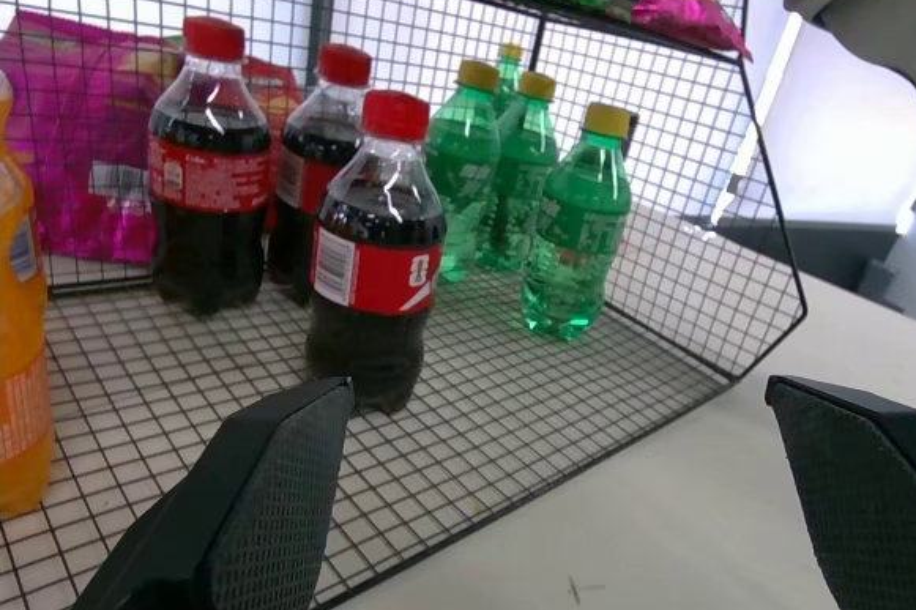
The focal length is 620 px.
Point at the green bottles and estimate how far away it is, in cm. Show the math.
Pixel: (576, 218)
Endpoints: (550, 335), (611, 105)
Span in pixels = √((611 - 550)² + (335 - 105)²) = 238 px
Actual span ≈ 15.7 cm
Distance = focal length · actual span / span in pixels = 620 · 15.7 / 238 = 40.9 cm
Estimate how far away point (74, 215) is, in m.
0.37
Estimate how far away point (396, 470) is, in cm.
29.1
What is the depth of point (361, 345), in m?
0.29
